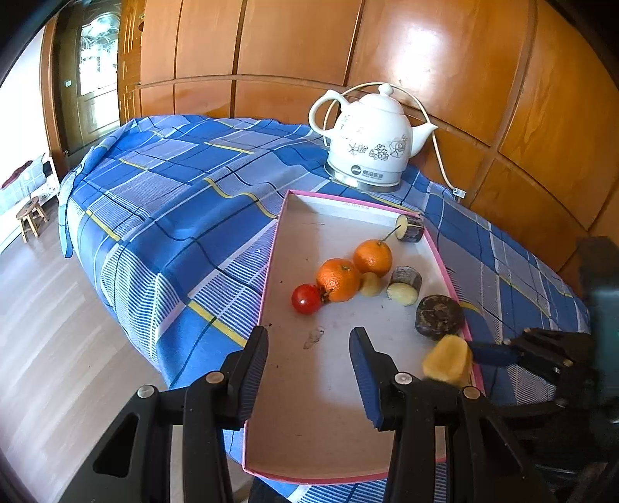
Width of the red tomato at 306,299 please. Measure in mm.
24
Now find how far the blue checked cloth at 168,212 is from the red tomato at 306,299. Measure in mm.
211
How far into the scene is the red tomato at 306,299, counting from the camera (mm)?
191
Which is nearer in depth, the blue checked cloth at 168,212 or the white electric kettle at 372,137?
blue checked cloth
